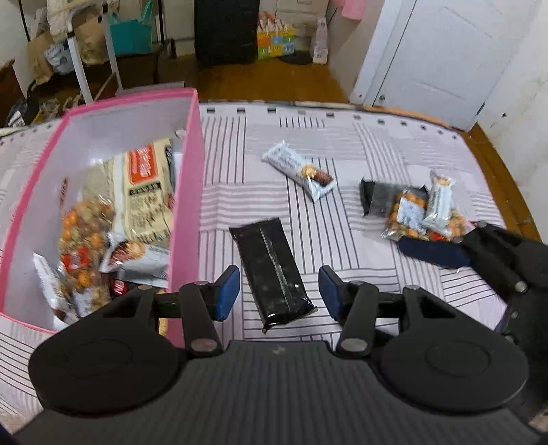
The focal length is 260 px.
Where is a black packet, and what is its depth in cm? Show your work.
Position in the image: (271, 270)
Edge pixels: (247, 280), (296, 264)
Apparent size = √((296 − 247)² + (280 − 264)²) = 52 px
Physical size ≈ 5.5 cm
Depth = focal length × physical size / apparent size = 260 × 5.5 / 52 = 27.5 cm
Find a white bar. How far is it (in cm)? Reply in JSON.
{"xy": [300, 169], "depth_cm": 33.2}
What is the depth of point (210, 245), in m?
0.288
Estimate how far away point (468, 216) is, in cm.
35.5
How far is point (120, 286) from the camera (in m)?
0.234
